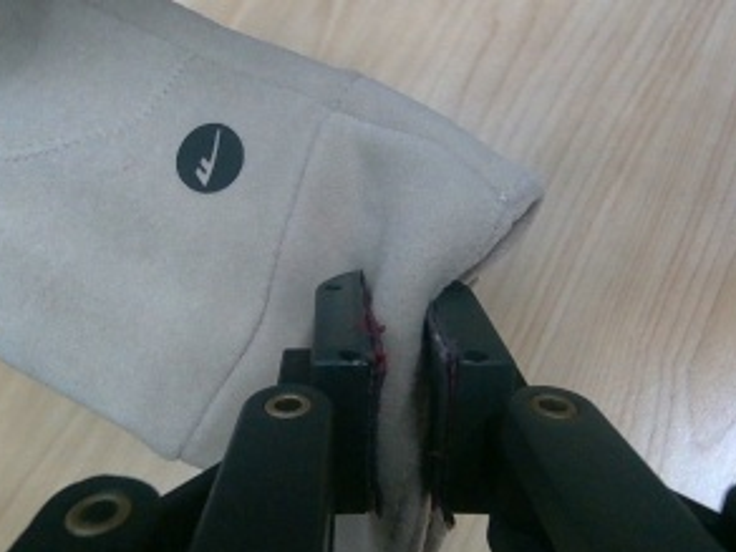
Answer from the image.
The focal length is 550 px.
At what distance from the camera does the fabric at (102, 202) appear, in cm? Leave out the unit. 14.3
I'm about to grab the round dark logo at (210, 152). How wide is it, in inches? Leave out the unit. 0.7
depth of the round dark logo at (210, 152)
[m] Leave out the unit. 0.143
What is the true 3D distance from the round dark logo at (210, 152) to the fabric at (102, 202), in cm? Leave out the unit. 3.1
